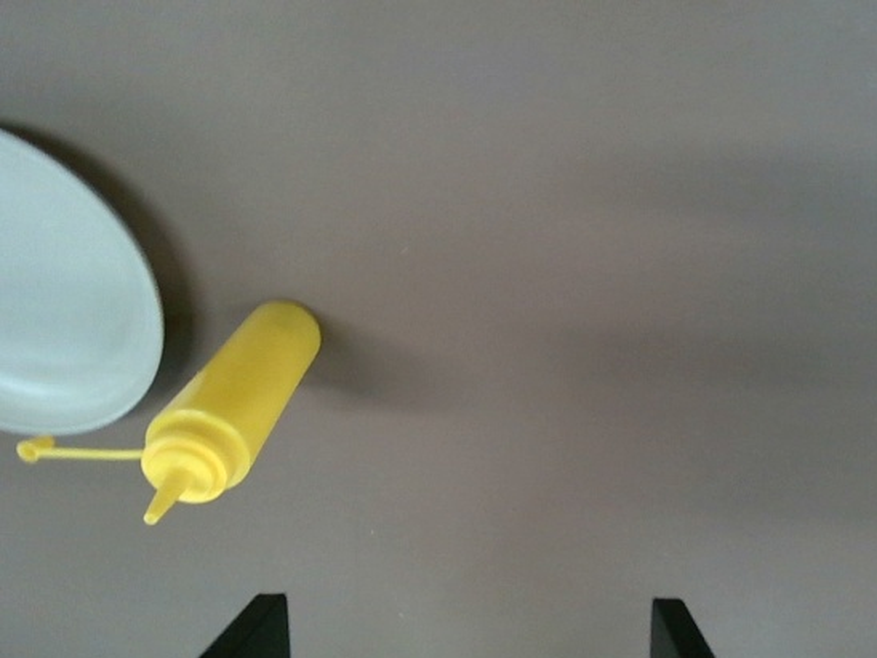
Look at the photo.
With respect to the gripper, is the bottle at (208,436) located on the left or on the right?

Left.

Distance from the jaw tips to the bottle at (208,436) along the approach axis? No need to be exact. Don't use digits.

Eleven centimetres.

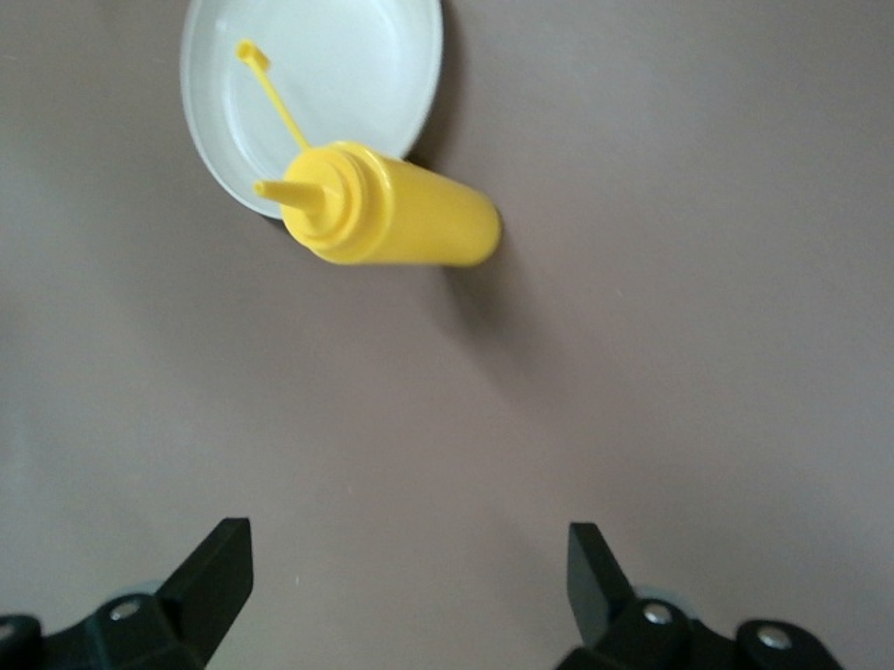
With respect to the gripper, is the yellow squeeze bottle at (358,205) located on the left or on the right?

Left.

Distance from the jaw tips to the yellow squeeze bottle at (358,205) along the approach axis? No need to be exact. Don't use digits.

Four centimetres.

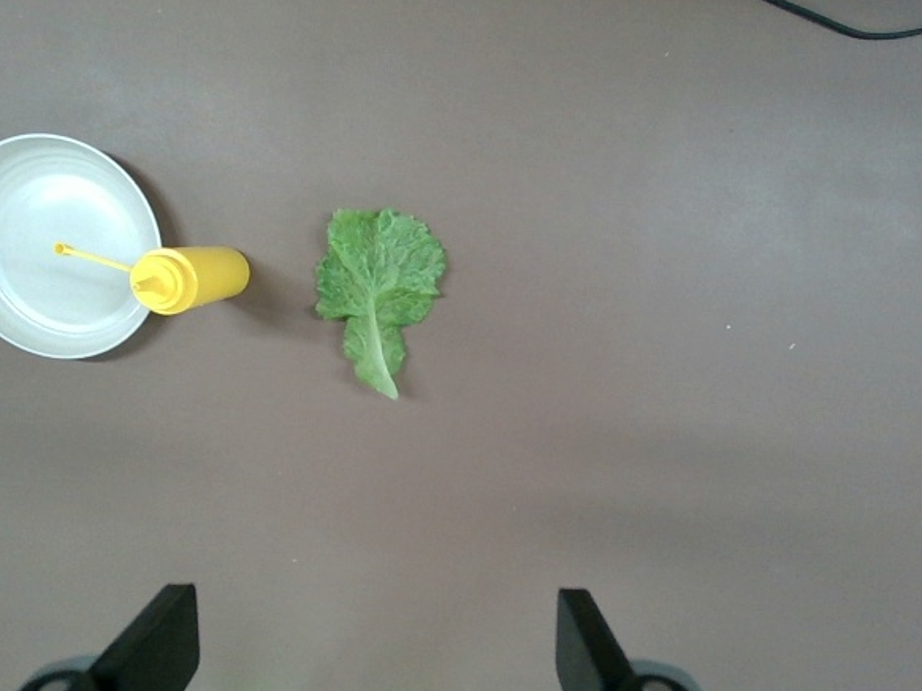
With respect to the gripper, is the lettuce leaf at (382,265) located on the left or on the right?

Left.

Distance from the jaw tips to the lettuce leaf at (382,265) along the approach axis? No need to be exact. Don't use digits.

Forty-one centimetres.

